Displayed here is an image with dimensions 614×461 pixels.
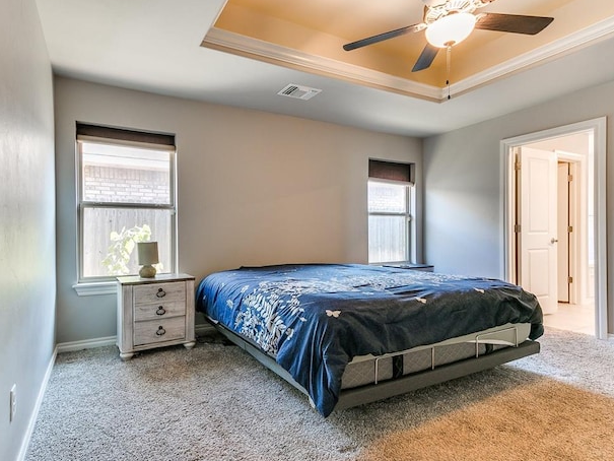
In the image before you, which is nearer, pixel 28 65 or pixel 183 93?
pixel 28 65

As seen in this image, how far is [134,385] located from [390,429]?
67.0 inches

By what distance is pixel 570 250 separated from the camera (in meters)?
5.39

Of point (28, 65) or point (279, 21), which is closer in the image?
point (28, 65)

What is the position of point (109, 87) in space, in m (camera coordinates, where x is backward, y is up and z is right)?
(-3.33, 1.34, -1.86)

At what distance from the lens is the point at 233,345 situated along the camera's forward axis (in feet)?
10.6

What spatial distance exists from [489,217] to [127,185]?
4.17 meters

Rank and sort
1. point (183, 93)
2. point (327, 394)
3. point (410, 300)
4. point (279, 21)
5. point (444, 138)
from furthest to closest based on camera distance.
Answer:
point (444, 138), point (183, 93), point (279, 21), point (410, 300), point (327, 394)

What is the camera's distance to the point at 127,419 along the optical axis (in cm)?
195

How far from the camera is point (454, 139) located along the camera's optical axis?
16.1 feet

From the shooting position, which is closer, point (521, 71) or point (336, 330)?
point (336, 330)

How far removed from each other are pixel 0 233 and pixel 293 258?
3.08m

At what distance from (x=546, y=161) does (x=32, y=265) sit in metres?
5.42

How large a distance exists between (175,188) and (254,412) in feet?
7.91

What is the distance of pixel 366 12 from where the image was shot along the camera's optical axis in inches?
114

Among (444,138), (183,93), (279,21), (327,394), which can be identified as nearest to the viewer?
(327,394)

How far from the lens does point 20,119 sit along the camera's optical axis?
175cm

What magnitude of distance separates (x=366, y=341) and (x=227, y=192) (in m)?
2.55

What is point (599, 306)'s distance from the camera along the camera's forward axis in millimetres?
3420

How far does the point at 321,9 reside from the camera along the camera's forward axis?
285cm

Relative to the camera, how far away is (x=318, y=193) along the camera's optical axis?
4.46 meters

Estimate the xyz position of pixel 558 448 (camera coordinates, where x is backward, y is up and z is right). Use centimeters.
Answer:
(-168, -103, 120)

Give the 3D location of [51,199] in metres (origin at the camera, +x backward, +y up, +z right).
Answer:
(-2.82, 0.25, -2.04)
